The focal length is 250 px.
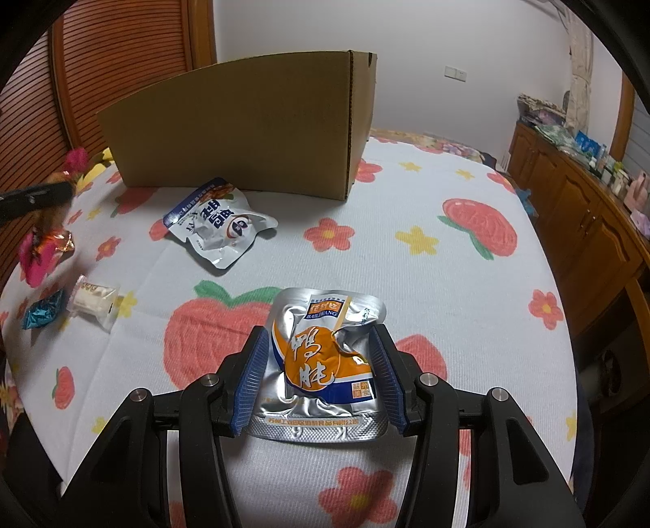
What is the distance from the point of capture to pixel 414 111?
1.552m

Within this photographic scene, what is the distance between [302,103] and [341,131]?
1.35 inches

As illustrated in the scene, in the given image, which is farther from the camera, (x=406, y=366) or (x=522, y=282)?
(x=522, y=282)

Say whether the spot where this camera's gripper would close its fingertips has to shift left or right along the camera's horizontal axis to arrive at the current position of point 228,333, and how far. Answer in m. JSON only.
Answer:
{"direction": "left", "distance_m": 0.051}

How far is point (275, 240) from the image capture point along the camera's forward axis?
6.89 inches

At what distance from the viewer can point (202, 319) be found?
0.134m

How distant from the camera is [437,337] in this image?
0.404ft

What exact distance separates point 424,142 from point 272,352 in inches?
49.71

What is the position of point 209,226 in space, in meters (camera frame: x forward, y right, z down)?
(0.163, -0.077, -0.030)

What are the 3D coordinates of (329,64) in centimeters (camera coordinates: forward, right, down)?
(11.8, 0.7, -12.7)

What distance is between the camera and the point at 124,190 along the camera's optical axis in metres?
0.256

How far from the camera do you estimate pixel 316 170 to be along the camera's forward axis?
186mm

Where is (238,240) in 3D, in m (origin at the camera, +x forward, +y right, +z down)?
(0.166, -0.055, -0.019)

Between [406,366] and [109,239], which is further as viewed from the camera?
[109,239]

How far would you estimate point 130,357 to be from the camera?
11.4 cm

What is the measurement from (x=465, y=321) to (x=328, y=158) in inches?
5.78

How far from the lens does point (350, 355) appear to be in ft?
0.330

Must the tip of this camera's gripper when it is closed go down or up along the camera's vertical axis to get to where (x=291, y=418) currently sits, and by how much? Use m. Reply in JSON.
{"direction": "down", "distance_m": 0.028}

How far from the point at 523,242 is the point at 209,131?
0.961 ft

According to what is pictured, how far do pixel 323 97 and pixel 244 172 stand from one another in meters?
0.099

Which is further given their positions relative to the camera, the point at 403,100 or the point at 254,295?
the point at 403,100

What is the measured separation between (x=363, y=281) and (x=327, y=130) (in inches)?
4.22

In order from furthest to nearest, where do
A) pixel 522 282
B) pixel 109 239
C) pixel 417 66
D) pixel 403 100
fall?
pixel 403 100, pixel 417 66, pixel 109 239, pixel 522 282

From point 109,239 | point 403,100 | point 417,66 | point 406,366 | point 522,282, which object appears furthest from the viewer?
point 403,100

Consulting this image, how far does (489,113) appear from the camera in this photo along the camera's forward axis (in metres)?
1.313

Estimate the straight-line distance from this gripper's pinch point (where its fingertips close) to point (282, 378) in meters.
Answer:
0.033

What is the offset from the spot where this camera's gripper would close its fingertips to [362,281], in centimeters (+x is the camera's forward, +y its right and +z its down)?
(2.1, 2.6, -2.9)
